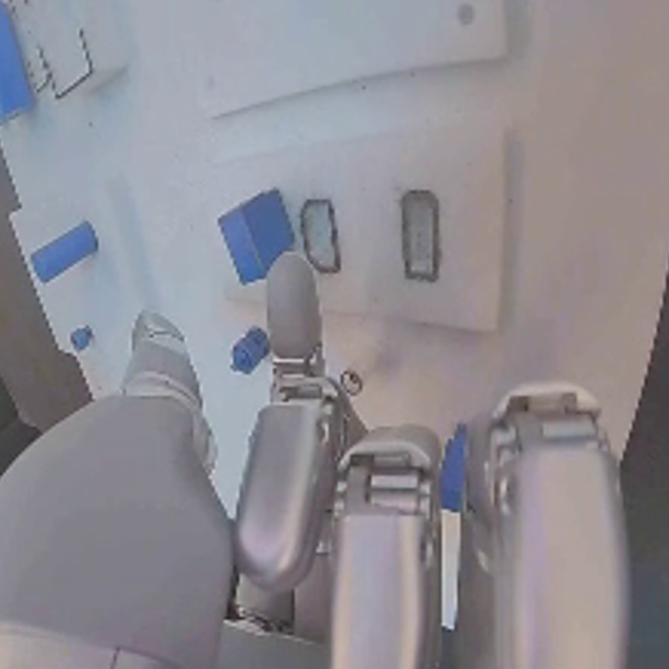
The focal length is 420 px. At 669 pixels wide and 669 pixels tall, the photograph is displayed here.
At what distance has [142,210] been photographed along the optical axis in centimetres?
18.9

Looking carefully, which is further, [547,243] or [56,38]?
[56,38]

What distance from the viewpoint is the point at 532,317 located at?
13.0 cm

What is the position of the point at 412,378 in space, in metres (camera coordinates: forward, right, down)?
(0.161, 0.030, 0.013)

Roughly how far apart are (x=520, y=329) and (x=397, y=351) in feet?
0.150

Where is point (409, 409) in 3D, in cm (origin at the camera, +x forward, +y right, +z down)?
(16.7, 3.0, 2.3)

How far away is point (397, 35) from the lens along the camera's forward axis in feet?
0.365

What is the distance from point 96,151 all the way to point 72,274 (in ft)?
0.241

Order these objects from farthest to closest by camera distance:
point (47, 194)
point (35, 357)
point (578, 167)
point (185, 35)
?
point (35, 357) → point (47, 194) → point (185, 35) → point (578, 167)

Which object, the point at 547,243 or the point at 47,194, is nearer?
the point at 547,243

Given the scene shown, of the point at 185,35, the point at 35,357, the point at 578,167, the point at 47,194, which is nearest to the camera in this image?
the point at 578,167

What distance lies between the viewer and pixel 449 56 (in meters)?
0.108

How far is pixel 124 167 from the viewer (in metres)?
0.186

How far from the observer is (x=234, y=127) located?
15.1 centimetres

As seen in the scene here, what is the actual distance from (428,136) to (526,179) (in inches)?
1.18

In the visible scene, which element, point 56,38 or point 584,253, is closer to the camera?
point 584,253

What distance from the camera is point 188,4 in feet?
0.447

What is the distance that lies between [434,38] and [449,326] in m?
0.070

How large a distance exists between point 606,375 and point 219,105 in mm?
151

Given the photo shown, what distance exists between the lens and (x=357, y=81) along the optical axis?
0.417 feet

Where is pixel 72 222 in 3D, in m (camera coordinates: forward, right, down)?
(0.215, -0.152, -0.058)

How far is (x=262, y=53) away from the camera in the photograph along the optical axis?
13.1cm

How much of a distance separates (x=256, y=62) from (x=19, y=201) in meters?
0.231
